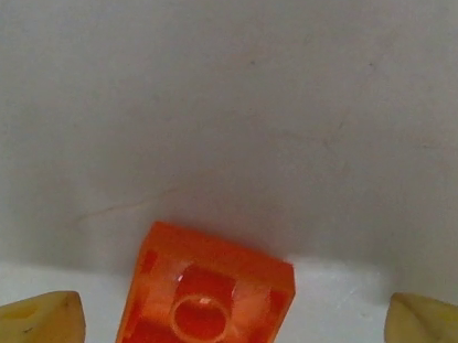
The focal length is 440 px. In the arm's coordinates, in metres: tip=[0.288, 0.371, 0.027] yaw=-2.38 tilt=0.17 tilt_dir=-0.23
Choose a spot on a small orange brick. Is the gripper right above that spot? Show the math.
Small orange brick: at (205, 323)
Where the gripper would land: (235, 314)
Error right in the picture ≈ -0.006 m
Error up in the picture ≈ -0.002 m
Picture right, in the arm's axes = (cos(yaw), sin(yaw)) = (cos(-2.38), sin(-2.38)) = (-0.724, -0.690)
Picture up, in the arm's axes = (-sin(yaw), cos(yaw)) = (0.690, -0.724)
Move = error right · picture right + error up · picture up = -0.006 · (-0.724, -0.690) + (-0.002) · (0.690, -0.724) = (0.003, 0.006) m
New position = tip + move = (0.288, 0.371) + (0.003, 0.006) = (0.291, 0.377) m
Length of the move = √(0.003² + 0.006²) = 0.007 m
Lined up (within 0.02 m)? 0.007 < 0.02, so yes
